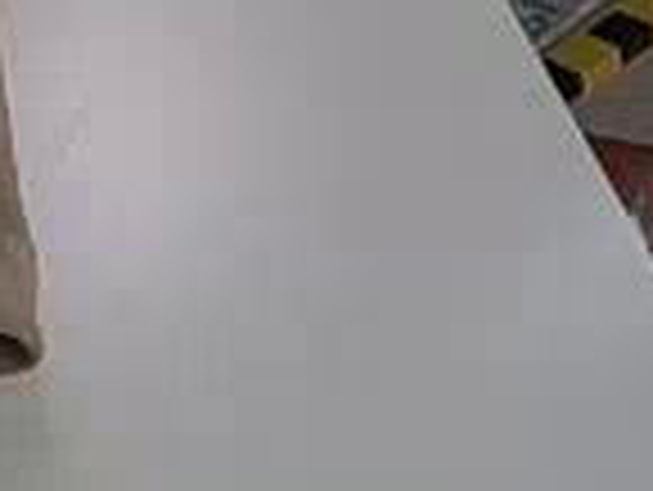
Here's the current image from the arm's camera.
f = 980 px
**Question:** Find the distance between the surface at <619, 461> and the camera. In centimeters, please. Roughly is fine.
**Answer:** 44 cm

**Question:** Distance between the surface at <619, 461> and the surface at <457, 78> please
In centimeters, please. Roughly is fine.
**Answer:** 20 cm

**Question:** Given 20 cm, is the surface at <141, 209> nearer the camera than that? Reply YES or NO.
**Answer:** NO

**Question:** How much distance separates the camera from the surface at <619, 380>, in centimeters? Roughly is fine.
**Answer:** 48 cm

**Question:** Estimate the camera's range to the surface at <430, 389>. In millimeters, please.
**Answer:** 383 mm

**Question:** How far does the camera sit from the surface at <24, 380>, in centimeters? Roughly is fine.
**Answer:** 26 cm

